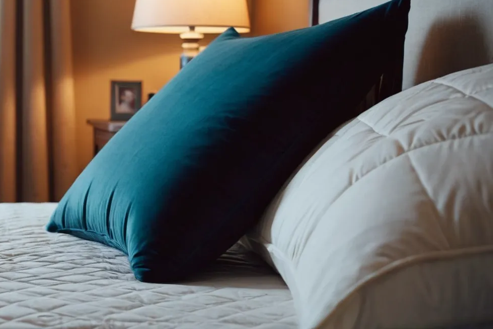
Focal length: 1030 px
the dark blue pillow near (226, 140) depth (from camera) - 142.3 centimetres
